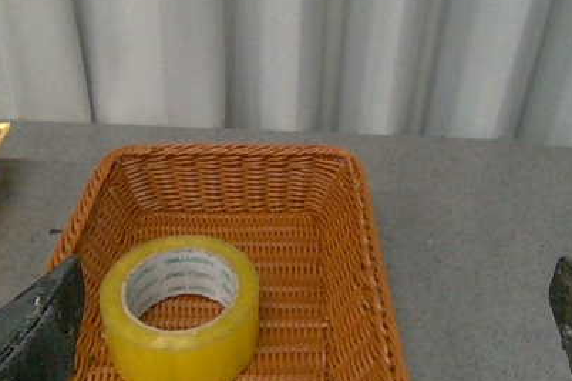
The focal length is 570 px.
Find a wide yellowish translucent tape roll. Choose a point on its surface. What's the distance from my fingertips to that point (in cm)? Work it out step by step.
Where the fingertips would meet: pixel (304, 272), depth ≈ 10.0 cm
Wide yellowish translucent tape roll: pixel (181, 364), depth ≈ 35.6 cm
Forward = object depth - fingertip depth = 35.6 - 10.0 = 25.6 cm
Right of the fingertips ≈ -5.7 cm
Down from the fingertips ≈ 11.6 cm
Straight-line distance = sqrt(forward^2 + right^2 + down^2) = sqrt(25.6^2 + (-5.7)^2 + 11.6^2) = 28.7 cm
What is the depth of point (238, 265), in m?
0.414
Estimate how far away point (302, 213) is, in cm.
55.4
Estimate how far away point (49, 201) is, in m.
0.592
